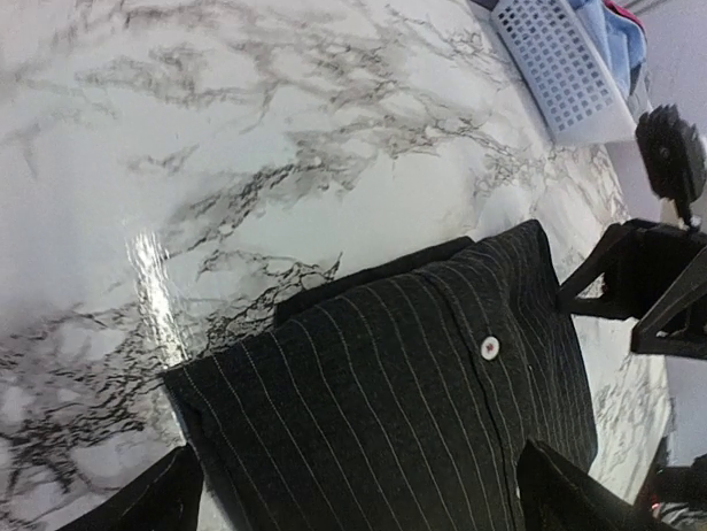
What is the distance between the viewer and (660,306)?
149 mm

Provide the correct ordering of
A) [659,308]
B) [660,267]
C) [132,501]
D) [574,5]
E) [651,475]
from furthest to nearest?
[651,475], [574,5], [660,267], [659,308], [132,501]

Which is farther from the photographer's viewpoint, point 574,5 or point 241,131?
point 574,5

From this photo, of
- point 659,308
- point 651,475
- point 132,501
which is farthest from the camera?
point 651,475

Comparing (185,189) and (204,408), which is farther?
(185,189)

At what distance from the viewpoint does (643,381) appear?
0.43 metres

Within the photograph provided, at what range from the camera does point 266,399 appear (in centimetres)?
13.8

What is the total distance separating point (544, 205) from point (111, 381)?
368 millimetres

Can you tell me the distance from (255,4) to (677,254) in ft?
1.01

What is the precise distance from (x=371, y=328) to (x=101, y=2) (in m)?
0.23

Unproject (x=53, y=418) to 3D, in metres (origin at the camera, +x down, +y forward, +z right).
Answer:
(0.058, 0.109, -0.115)

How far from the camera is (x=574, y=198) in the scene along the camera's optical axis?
395 millimetres

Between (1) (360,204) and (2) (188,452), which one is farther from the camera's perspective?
(1) (360,204)

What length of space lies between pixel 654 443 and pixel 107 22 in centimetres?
79.3

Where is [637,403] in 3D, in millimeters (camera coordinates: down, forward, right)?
(187, 407, 388)

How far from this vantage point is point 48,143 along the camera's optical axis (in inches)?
5.04

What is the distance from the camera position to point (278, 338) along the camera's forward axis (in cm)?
14.7

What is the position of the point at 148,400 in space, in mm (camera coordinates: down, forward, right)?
(53, 133, -81)

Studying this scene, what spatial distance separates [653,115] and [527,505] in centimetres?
20.8

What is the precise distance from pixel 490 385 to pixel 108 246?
18.3 cm

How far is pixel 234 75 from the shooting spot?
0.19 m

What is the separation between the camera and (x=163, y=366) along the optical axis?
0.14 m

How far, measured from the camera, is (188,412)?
0.429 ft
